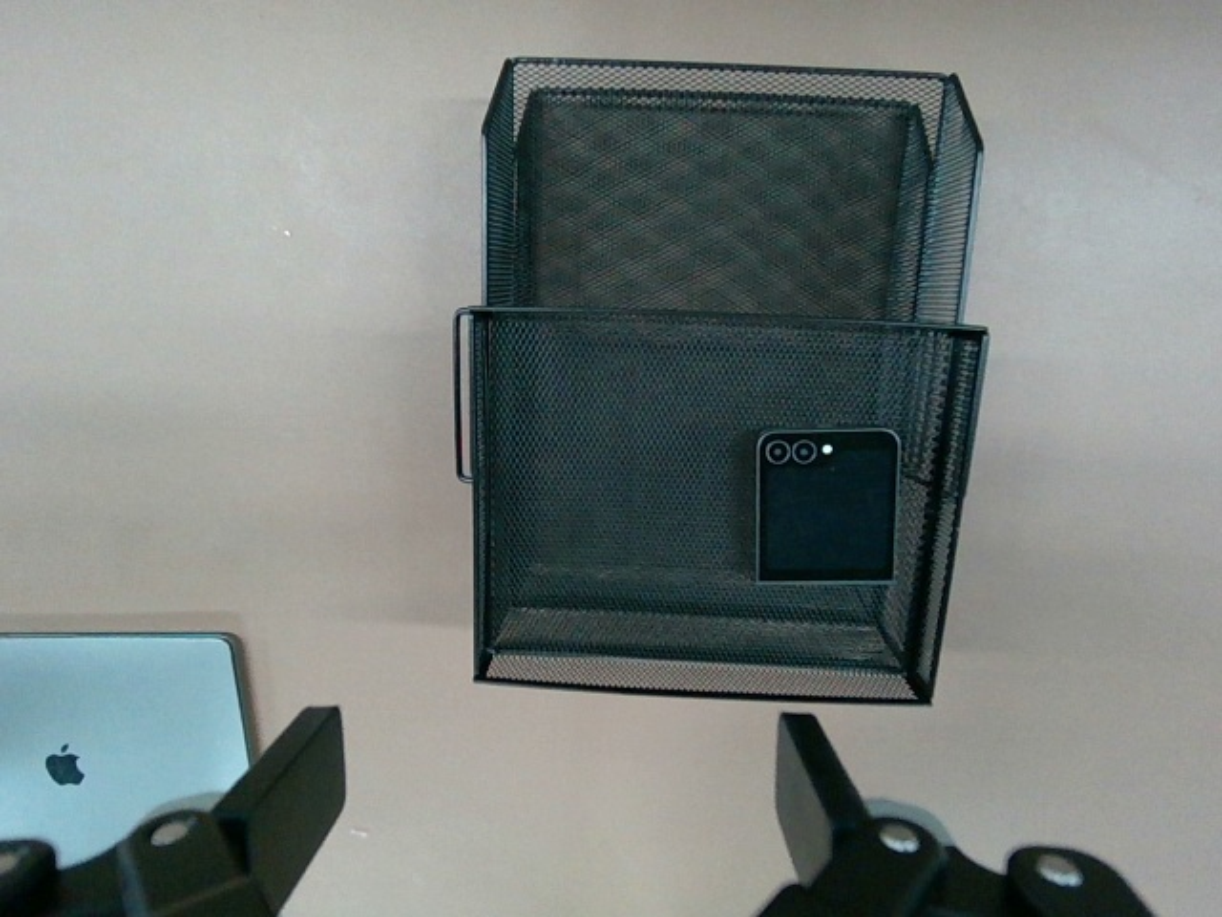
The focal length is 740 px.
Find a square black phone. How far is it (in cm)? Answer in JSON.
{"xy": [825, 482], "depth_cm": 37.6}
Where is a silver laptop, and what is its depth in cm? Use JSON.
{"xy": [125, 730], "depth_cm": 58.2}
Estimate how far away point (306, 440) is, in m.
0.532
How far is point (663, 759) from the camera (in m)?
0.582
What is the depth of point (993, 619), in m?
0.545
